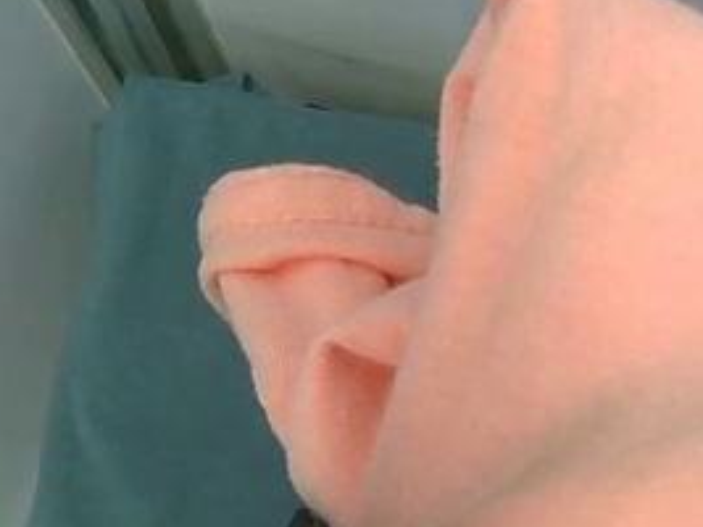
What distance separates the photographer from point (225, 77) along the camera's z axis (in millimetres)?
349

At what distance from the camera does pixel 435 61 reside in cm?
33.7

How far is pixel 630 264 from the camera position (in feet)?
0.442

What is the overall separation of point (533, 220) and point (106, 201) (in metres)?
0.215

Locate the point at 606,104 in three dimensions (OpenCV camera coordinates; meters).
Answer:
(0.032, -0.020, 0.133)

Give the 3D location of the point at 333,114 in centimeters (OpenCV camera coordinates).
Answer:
(-0.5, -4.5, 32.8)

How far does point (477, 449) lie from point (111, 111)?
0.761 ft

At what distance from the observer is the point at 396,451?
0.391 ft

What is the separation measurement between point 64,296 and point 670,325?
26.1 centimetres

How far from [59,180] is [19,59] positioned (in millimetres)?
46

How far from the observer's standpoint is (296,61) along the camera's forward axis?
369 mm

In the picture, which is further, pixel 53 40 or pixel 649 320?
pixel 53 40

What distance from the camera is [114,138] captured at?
0.326 meters

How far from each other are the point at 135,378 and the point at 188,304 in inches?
1.05

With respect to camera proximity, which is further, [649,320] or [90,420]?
[90,420]

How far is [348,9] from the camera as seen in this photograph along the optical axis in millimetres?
327

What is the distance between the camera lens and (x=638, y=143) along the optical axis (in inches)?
5.32

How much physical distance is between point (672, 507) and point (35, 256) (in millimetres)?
238

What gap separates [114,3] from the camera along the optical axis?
323 millimetres

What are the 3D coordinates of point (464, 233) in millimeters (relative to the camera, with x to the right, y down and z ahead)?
(13, -3, 123)
